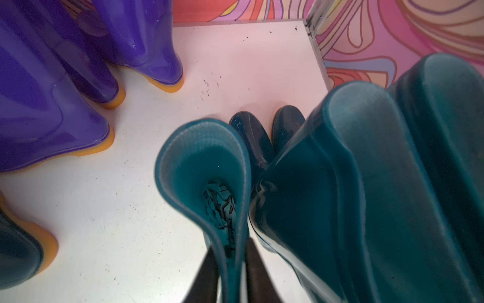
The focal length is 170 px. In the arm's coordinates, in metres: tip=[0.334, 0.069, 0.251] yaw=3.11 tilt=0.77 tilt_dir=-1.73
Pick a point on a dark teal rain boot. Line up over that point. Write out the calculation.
Dark teal rain boot: at (429, 89)
Spot straight below the gripper: (217, 218)
Error right in the image ≈ 0.107 m
Error up in the image ≈ 0.082 m
Image right, in the arm's axes = (cos(yaw), sin(yaw)) = (cos(3.11), sin(3.11)) = (-1.000, 0.032)
Image up, in the arm's axes = (-sin(yaw), cos(yaw)) = (-0.032, -1.000)
Move = error right × image right + error up × image up = 0.107 × (-1.000, 0.032) + 0.082 × (-0.032, -1.000) = (-0.110, -0.079) m
Goal = tip + move = (0.334, 0.069) + (-0.110, -0.079) = (0.224, -0.010) m
Length of the move = √((-0.110)² + (-0.079)²) = 0.135 m
Lined up already (within 0.02 m)? 0.135 ≥ 0.02, so no
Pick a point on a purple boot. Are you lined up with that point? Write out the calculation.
Purple boot: at (51, 124)
Spot straight below the gripper: (217, 218)
Error right in the image ≈ -0.246 m
Error up in the image ≈ 0.121 m
Image right, in the arm's axes = (cos(yaw), sin(yaw)) = (cos(3.11), sin(3.11)) = (-1.000, 0.032)
Image up, in the arm's axes = (-sin(yaw), cos(yaw)) = (-0.032, -1.000)
Move = error right × image right + error up × image up = -0.246 × (-1.000, 0.032) + 0.121 × (-0.032, -1.000) = (0.242, -0.129) m
Goal = tip + move = (0.334, 0.069) + (0.242, -0.129) = (0.576, -0.060) m
Length of the move = √(0.242² + (-0.129)²) = 0.274 m
Lined up (within 0.02 m)? 0.274 ≥ 0.02, so no
